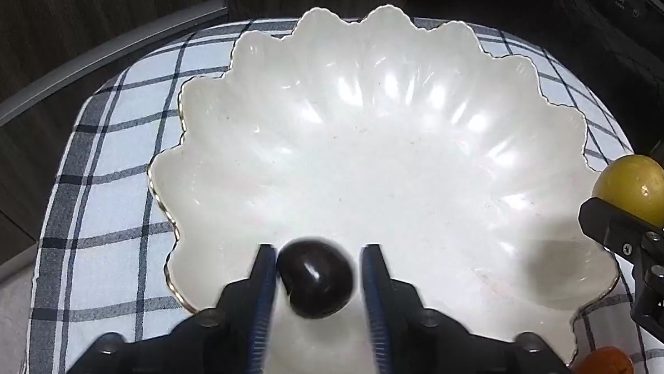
Toward the dark cherry seen at [315, 272], how far does the white scalloped bowl seen at [385, 132] need to go in each camera direction: left/right, up/down, forward/back? Left 5.4 cm, down 6.1 cm and back 15.5 cm
Is the dark cherry less broad than 1 cm? Return a boolean. False
From the viewpoint of the camera, is the white scalloped bowl seen at [385, 132] to the right or left of the checked cloth seen at [105, 242]? Right
camera-relative depth of the checked cloth seen at [105, 242] versus the dark cherry: closer or farther? Farther
